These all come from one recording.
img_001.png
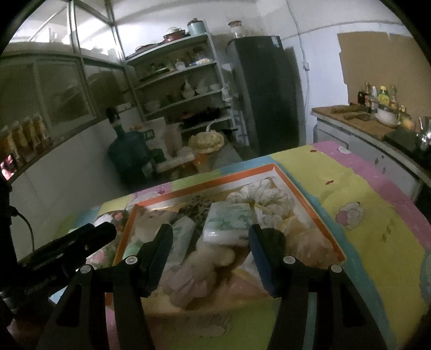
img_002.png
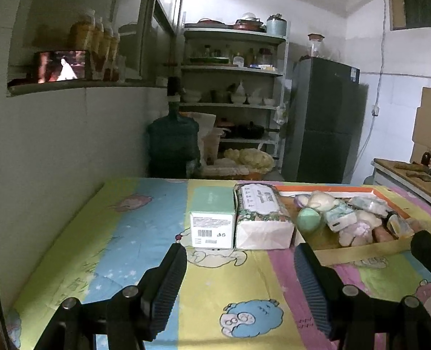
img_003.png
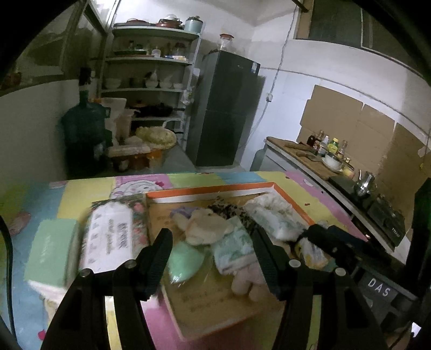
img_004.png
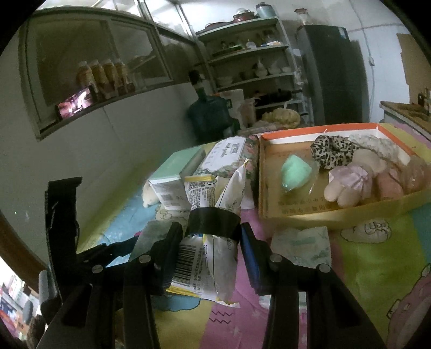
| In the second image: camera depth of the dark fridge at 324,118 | 189.9 centimeters |
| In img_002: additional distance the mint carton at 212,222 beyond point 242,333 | 12.0 centimeters |
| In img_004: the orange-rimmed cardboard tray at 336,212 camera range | 12.1 centimeters |
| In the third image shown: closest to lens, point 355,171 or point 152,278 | Point 152,278 |
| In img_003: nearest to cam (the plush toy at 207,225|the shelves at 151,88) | The plush toy |
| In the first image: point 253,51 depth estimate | 127.5 centimeters |
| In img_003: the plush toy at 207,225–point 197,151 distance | 186.9 centimeters |
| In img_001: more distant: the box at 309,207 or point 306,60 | Point 306,60 |
